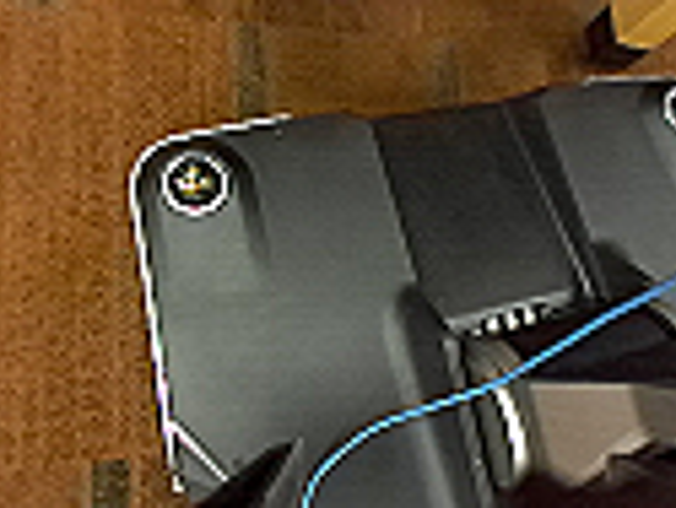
Query: Please estimate how far the brown wooden floor at (x=40, y=272) lies from pixel (x=521, y=105). Measure in centimetres. No need to be exact. Number only.
Result: 64
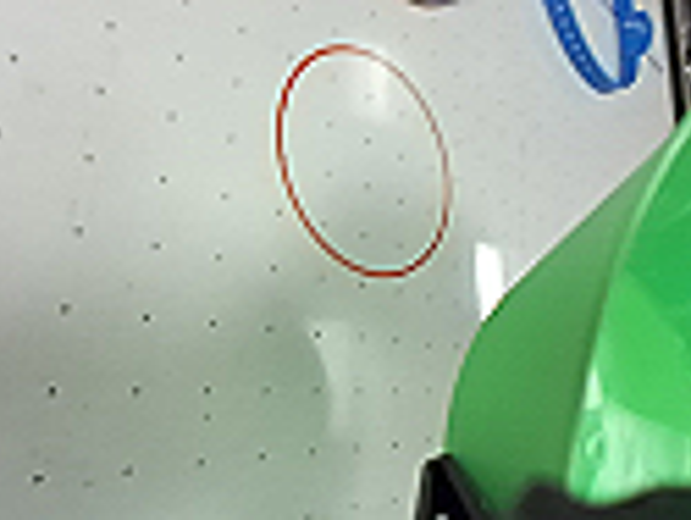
Query: Please estimate how far the red circle at (x=362, y=157) lies from pixel (x=251, y=240). Measure in centimetres. No need to be exact. Number only.
Result: 8
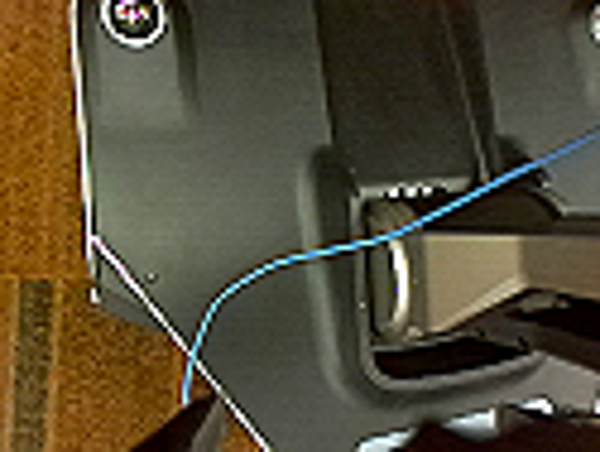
Query: Please estimate how far pixel (x=184, y=242) lies from pixel (x=472, y=271). Measure in centimetres. No need to be exact. Number only.
Result: 23
